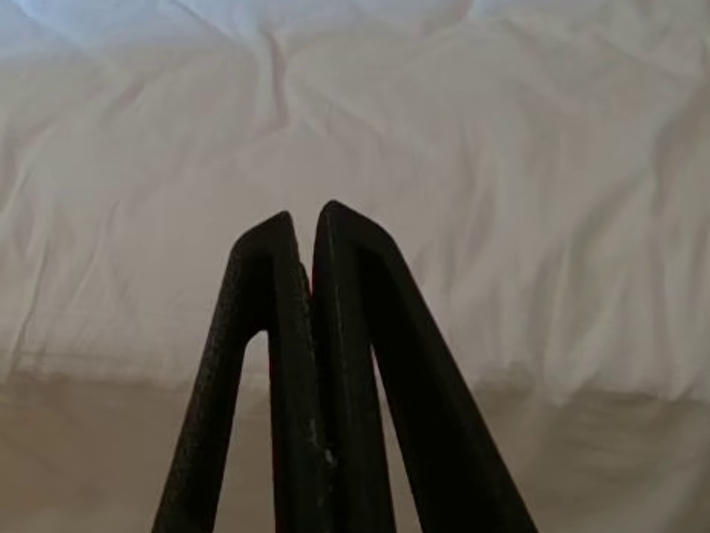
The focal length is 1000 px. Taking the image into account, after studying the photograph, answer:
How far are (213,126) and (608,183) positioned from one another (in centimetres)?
25.7

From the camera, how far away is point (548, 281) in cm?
59.2

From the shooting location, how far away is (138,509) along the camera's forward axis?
0.629 metres

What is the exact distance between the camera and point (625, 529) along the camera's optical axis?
2.021 ft

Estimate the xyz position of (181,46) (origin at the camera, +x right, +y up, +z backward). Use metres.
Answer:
(-0.135, 0.166, -0.742)

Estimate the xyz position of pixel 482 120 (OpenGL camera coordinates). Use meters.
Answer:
(0.081, 0.099, -0.693)

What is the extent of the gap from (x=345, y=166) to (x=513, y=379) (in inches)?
7.00

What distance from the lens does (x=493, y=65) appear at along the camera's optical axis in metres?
0.747

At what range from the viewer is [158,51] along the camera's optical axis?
736 millimetres

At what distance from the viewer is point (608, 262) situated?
1.983 ft

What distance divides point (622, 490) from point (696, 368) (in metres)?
0.086

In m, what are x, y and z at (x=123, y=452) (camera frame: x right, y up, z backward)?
(-0.145, -0.114, -0.595)

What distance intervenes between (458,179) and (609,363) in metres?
0.150

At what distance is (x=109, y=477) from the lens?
61.3 centimetres

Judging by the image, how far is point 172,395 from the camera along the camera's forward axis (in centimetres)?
56.0

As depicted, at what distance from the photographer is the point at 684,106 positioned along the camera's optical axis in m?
0.718
